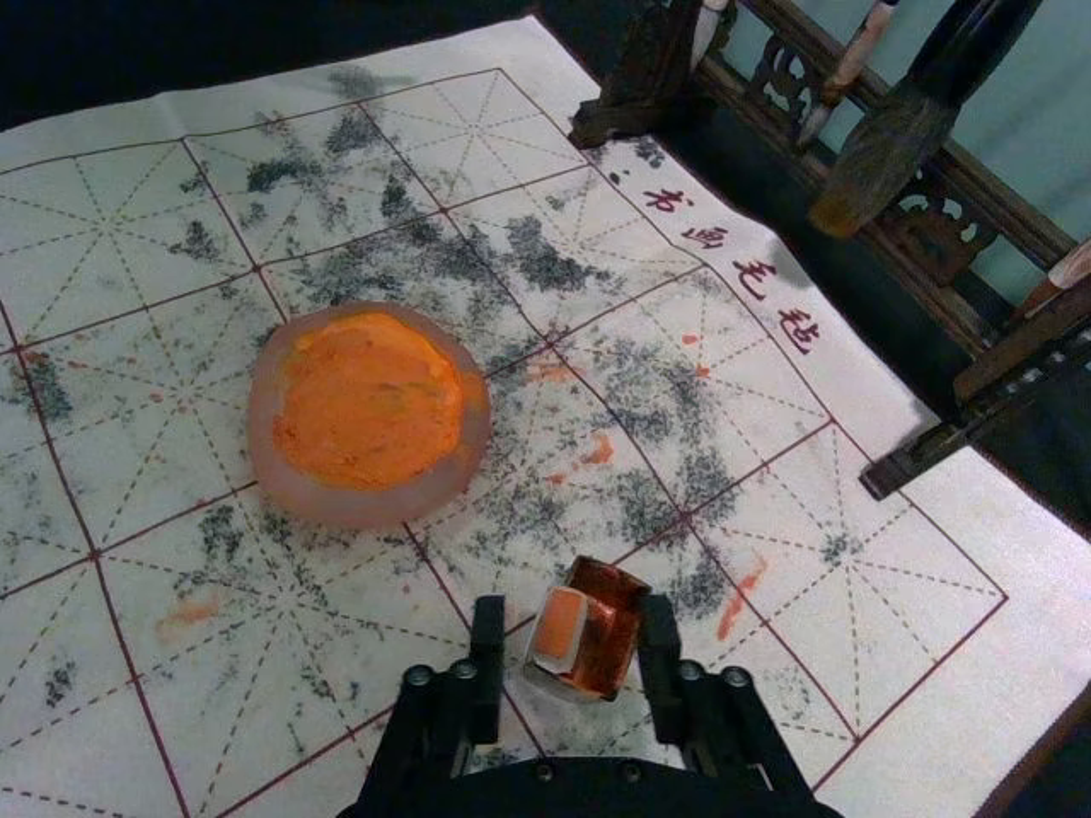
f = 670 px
What width must the gripper clear to close on the orange ink at (x=372, y=396)? (Unit: centimetres) Roughly is fine. Answer in JSON.
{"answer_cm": 7}

How far is the orange ink at (x=372, y=396) from where the picture was taken? (Unit: centimetres) Roughly is fine. Answer in JSON.
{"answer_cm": 27}

